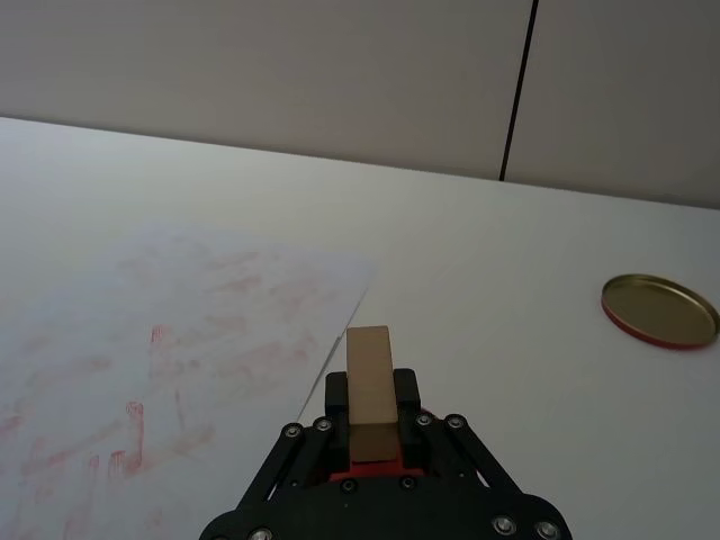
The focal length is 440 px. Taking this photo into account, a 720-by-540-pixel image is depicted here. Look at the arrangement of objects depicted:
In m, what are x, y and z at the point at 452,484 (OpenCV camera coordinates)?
(0.024, 0.054, 0.111)

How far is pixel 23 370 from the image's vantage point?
0.252 meters

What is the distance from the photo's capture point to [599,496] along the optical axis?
19.2 cm

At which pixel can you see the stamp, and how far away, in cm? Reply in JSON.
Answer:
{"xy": [370, 377], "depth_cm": 16.8}

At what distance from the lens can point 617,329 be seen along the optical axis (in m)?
0.271

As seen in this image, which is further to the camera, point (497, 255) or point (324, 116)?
point (324, 116)

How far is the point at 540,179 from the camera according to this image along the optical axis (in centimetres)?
41.9

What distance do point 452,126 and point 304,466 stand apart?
1.175 ft

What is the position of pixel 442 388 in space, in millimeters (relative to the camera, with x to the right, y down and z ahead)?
(46, 64, 240)

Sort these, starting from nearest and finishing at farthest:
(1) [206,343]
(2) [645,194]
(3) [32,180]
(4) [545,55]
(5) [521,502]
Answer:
1. (5) [521,502]
2. (1) [206,343]
3. (4) [545,55]
4. (2) [645,194]
5. (3) [32,180]

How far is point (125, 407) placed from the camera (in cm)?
23.2

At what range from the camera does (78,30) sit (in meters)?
0.476

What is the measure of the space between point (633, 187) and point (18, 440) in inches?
18.96

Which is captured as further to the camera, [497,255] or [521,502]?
[497,255]

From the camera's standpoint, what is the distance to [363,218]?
1.230 ft

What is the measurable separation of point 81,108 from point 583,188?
0.574 m

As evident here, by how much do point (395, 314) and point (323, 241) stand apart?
0.320 feet

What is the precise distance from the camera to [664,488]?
0.638ft
